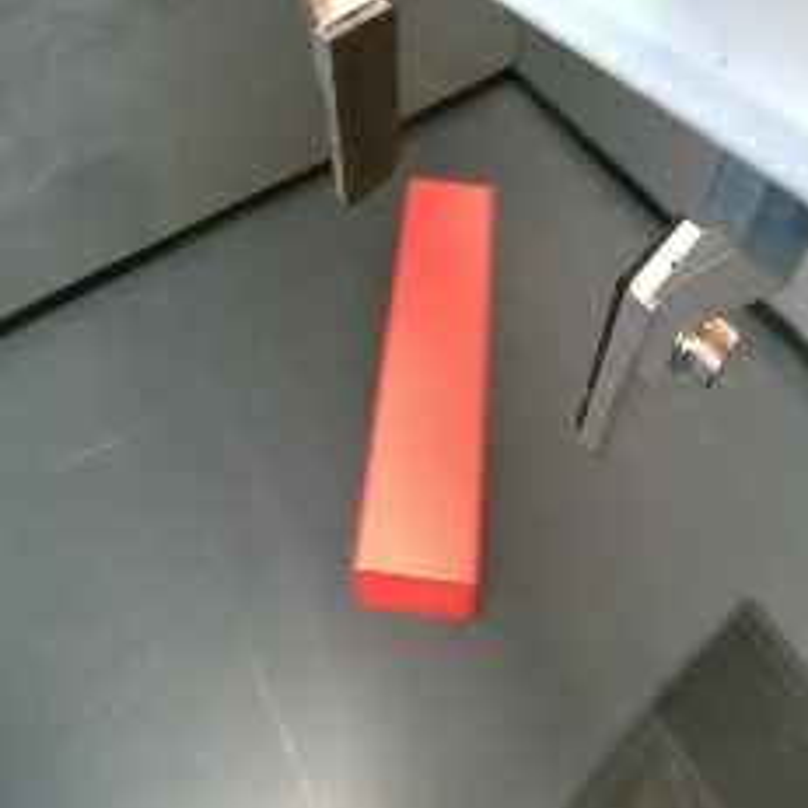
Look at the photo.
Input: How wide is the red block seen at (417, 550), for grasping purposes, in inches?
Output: 1.5 inches
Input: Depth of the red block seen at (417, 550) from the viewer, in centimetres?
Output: 17.7 centimetres
